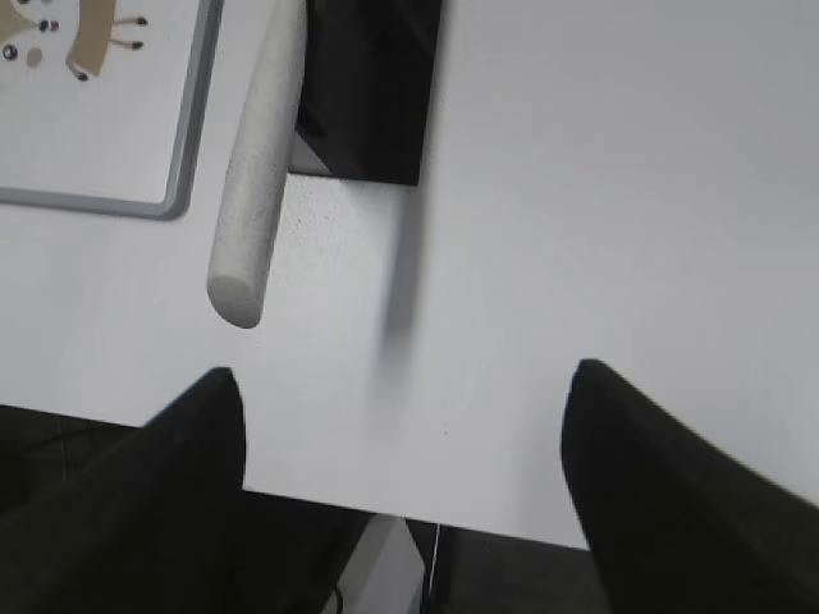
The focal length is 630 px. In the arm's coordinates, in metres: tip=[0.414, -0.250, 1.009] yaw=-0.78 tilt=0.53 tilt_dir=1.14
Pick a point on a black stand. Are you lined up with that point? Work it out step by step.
Black stand: pixel (370, 91)
Where the gripper would land: (479, 355)
Offset right in the image ≈ -0.055 m
Offset up in the image ≈ 0.142 m
Image right, in the arm's axes = (cos(yaw), sin(yaw)) = (cos(-0.78), sin(-0.78)) = (0.711, -0.703)
Image up, in the arm's axes = (-sin(yaw), cos(yaw)) = (0.703, 0.711)
Move = offset right × image right + offset up × image up = -0.055 × (0.711, -0.703) + 0.142 × (0.703, 0.711) = (0.061, 0.140) m
Goal = tip + move = (0.414, -0.250) + (0.061, 0.140) = (0.475, -0.110) m
Distance to move = √(0.061² + 0.140²) = 0.153 m
Lined up (within 0.02 m)? 0.153 ≥ 0.02, so no
